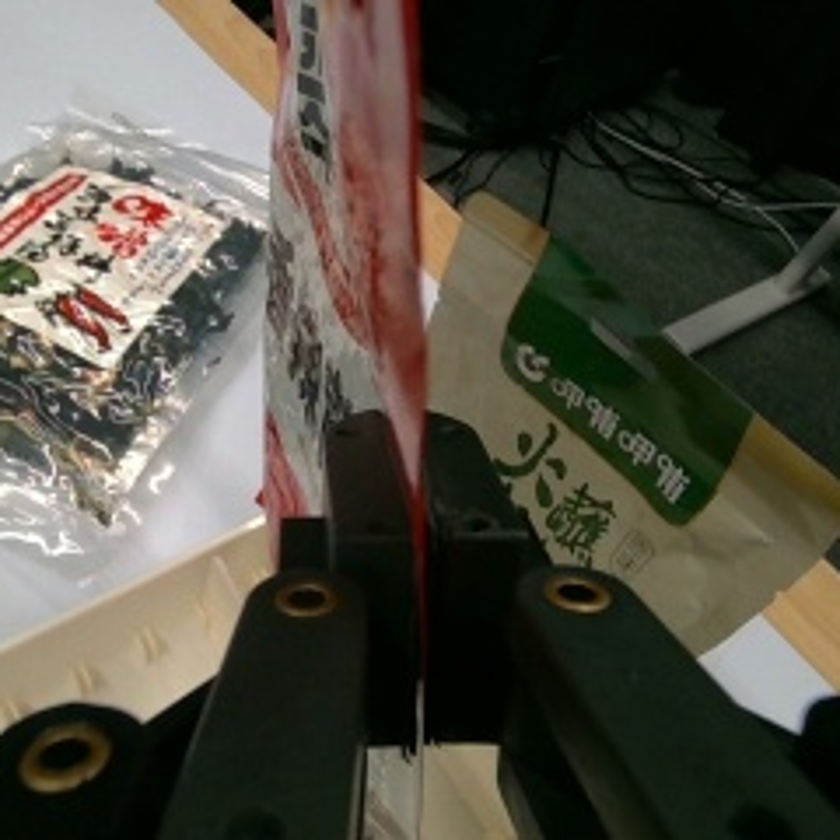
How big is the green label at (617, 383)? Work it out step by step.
True size ≈ 7.0 cm
Endpoints: (523, 299), (719, 474)
Size in the image = √((719 − 523)² + (474 − 299)²) = 263 px
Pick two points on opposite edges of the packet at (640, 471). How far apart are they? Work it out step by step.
True size ≈ 12.5 cm
Endpoints: (439, 296), (777, 590)
Size in the image = √((777 − 439)² + (590 − 296)²) = 448 px
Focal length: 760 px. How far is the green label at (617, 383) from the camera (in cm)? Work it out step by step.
Distance from the camera = focal length × true size / size in the image = 760 × 7.0 / 263 = 20.2 cm
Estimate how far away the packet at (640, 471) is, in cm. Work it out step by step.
Distance from the camera = focal length × true size / size in the image = 760 × 12.5 / 448 = 21.2 cm
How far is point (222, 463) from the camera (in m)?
0.348
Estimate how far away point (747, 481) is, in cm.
17.6
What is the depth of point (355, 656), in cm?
6.3
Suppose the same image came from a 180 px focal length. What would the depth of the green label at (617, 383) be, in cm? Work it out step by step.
Distance from the camera = focal length × true size / size in the image = 180 × 7.0 / 263 = 4.8 cm
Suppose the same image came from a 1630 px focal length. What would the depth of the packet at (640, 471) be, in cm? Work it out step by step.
Distance from the camera = focal length × true size / size in the image = 1630 × 12.5 / 448 = 45.5 cm
